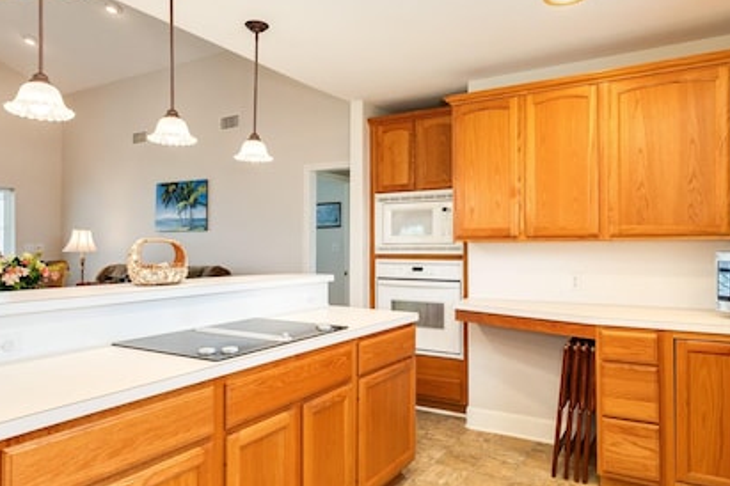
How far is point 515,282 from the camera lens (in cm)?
340

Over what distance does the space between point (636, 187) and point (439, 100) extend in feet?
6.08

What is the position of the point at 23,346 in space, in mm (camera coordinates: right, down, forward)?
(-1101, 338, 1640)

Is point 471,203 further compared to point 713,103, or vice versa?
point 471,203

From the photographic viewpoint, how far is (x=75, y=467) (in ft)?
3.99

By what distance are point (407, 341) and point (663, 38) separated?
2.28 m

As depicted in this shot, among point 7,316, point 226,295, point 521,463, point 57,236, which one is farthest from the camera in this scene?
point 57,236

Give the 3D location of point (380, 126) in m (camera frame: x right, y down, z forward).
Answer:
(0.14, -0.96, 4.04)

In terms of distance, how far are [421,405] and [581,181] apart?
7.12 ft

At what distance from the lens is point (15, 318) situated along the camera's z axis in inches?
63.8

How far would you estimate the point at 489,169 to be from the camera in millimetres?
3185

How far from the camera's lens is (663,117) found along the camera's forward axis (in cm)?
262

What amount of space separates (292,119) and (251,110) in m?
0.65

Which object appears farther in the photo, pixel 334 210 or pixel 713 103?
pixel 334 210

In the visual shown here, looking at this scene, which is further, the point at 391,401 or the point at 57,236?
the point at 57,236

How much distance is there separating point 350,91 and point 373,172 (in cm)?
68

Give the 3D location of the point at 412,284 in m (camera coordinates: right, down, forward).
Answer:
(0.39, 0.33, 3.85)

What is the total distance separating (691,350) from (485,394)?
5.01 ft

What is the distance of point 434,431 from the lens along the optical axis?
344cm

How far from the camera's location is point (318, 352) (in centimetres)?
201

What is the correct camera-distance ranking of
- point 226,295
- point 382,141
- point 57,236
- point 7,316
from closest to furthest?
point 7,316, point 226,295, point 382,141, point 57,236

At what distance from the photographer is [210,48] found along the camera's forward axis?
5812 millimetres

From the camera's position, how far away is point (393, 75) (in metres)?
3.45
